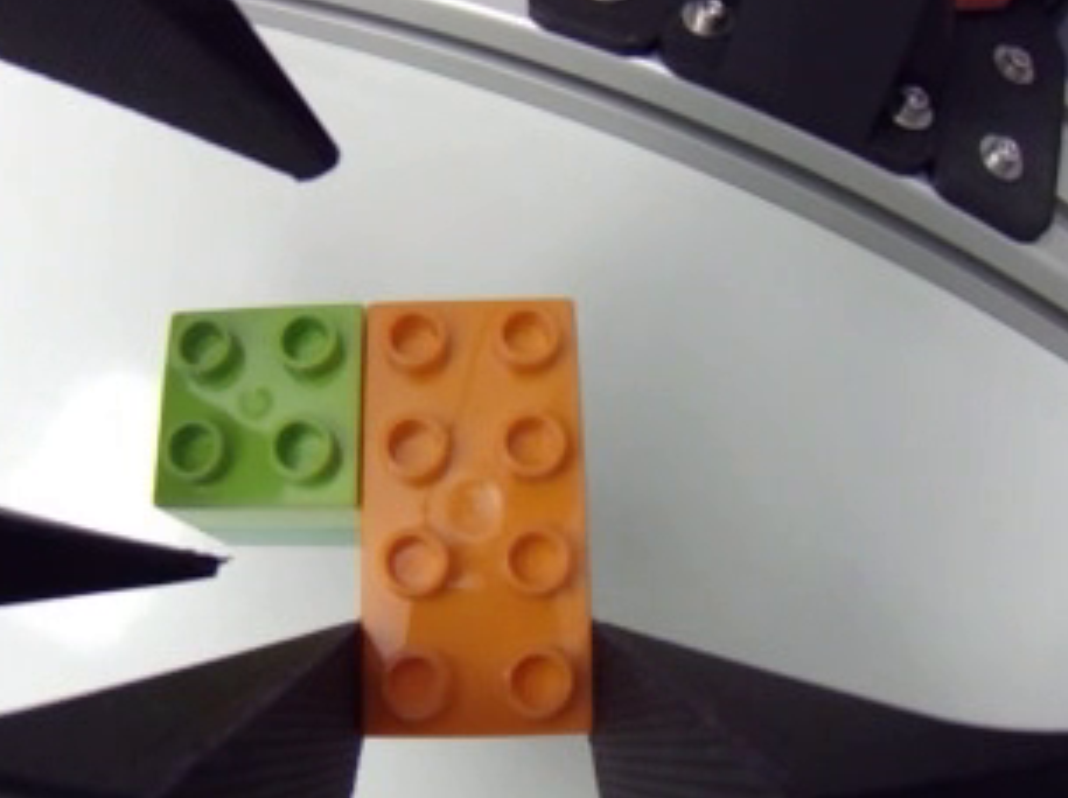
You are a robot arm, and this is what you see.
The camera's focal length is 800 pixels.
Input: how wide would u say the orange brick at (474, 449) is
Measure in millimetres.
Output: roughly 31 millimetres
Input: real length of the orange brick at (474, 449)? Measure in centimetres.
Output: roughly 6.3 centimetres
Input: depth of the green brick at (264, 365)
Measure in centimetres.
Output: roughly 12.0 centimetres
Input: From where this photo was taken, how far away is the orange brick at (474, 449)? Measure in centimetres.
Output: roughly 11.5 centimetres
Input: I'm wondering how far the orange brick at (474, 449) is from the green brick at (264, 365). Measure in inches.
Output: roughly 1.4 inches
